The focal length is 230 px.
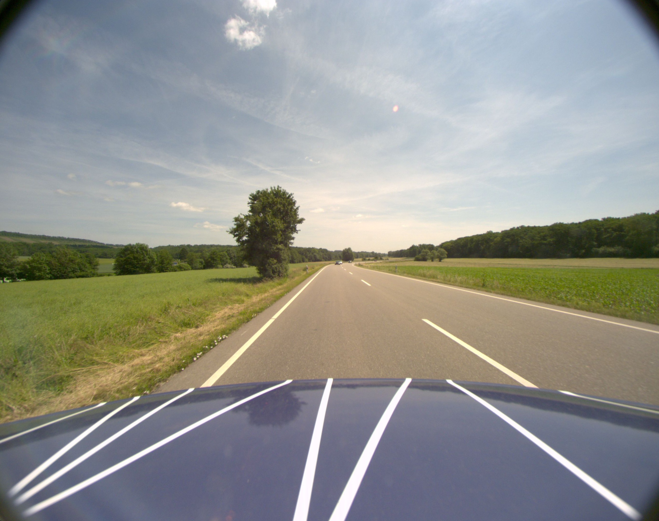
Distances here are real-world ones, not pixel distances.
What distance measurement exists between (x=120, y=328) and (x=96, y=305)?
5.22m

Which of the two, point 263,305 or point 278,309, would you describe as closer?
point 278,309

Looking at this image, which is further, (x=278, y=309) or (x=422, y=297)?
(x=422, y=297)

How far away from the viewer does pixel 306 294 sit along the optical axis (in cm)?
1119

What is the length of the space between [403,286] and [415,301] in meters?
4.74

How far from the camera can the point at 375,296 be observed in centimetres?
1033

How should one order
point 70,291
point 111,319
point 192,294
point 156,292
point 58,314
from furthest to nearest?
point 70,291 > point 156,292 > point 192,294 > point 58,314 > point 111,319

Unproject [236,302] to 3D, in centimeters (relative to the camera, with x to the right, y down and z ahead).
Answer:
(-436, 181, 1072)

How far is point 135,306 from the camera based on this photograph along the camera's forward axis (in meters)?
9.97

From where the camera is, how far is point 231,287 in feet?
57.1

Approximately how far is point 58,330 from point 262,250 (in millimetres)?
15637

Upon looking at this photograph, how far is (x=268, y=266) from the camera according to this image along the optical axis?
21.7m

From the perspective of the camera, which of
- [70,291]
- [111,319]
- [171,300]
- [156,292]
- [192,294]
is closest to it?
[111,319]

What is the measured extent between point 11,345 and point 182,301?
20.1 ft

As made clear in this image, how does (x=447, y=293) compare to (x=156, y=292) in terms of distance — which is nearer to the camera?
(x=447, y=293)

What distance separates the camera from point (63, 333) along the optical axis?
20.4ft

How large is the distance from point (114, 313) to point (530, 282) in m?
36.1

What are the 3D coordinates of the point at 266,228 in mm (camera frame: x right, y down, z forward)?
(-5951, -3175, 21422)

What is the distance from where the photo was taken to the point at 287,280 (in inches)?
803

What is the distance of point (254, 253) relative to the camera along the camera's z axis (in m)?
21.5

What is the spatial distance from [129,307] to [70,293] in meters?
12.9

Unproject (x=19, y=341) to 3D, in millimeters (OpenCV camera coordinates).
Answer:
(-7441, 1857, 5535)

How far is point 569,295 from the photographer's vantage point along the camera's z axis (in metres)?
16.7
